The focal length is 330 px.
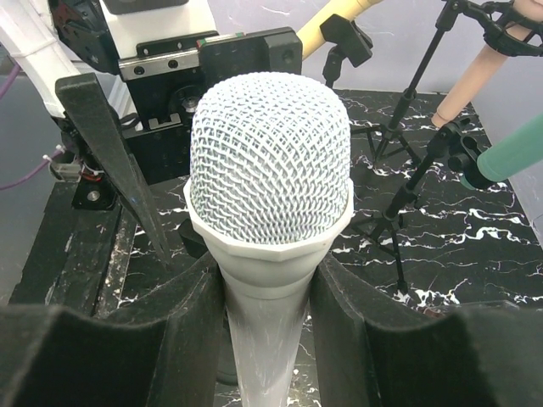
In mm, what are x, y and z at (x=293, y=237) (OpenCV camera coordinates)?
(6, 8, 91)

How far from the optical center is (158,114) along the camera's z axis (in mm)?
223

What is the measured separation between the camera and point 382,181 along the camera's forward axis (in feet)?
2.09

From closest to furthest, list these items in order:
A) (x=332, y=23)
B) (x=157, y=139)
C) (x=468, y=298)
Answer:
(x=157, y=139) → (x=332, y=23) → (x=468, y=298)

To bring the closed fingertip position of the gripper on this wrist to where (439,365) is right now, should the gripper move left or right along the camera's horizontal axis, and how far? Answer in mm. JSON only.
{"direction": "right", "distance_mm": 21}

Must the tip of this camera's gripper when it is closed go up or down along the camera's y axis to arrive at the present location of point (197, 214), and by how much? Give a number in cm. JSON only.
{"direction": "up", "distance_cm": 1.8}

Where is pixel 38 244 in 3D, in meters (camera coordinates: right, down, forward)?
(-0.371, 0.060, 0.524)

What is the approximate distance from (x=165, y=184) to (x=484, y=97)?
2.372ft

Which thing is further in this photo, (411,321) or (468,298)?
(468,298)

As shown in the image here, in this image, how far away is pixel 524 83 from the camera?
2.097 feet

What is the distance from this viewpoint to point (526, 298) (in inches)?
20.76

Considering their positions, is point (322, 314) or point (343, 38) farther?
point (343, 38)

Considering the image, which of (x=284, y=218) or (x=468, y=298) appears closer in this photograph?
(x=284, y=218)

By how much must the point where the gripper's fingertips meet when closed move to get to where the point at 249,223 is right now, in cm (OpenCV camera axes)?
(-0.5, -1.5, -6.1)

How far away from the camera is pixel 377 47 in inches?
29.36

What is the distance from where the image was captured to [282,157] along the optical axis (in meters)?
0.08

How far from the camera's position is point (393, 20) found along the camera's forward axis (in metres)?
0.70

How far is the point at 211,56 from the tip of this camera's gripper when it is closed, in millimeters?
123

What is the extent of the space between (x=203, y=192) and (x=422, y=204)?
602 millimetres

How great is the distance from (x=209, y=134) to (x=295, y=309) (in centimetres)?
7.3

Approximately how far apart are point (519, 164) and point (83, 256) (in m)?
0.57

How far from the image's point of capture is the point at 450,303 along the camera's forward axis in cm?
51.4

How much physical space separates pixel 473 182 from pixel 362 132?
344 mm

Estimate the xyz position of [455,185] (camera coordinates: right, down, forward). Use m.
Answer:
(0.357, -0.042, 0.644)

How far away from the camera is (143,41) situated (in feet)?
0.63

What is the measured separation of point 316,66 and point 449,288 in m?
0.56

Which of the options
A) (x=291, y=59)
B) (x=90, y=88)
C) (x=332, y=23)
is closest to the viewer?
(x=90, y=88)
